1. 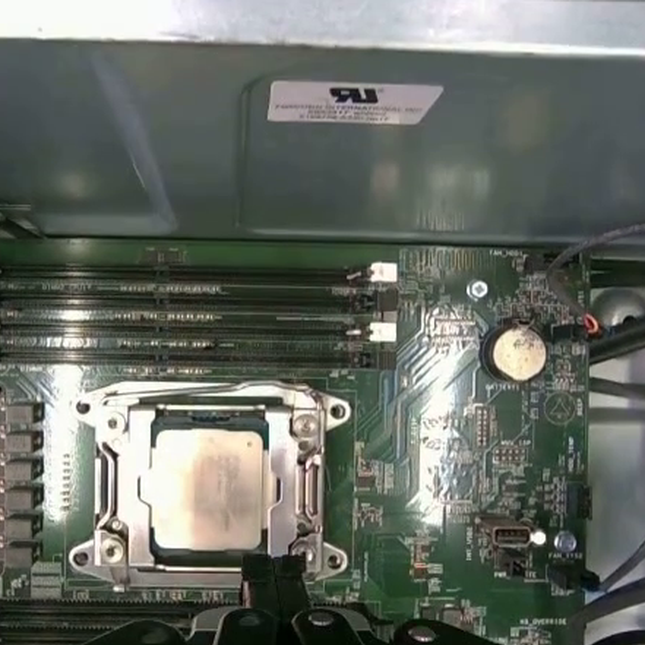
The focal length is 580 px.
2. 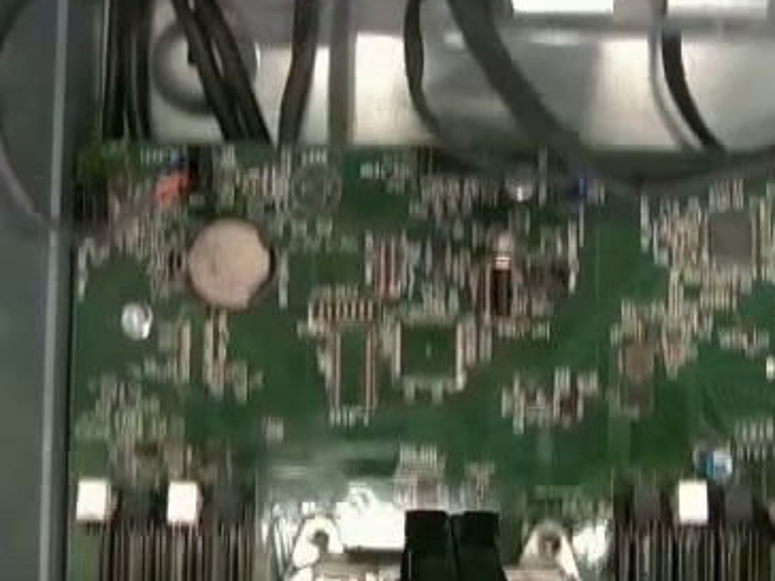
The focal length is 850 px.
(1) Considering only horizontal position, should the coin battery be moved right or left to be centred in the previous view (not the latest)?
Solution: left
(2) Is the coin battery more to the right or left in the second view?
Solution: left
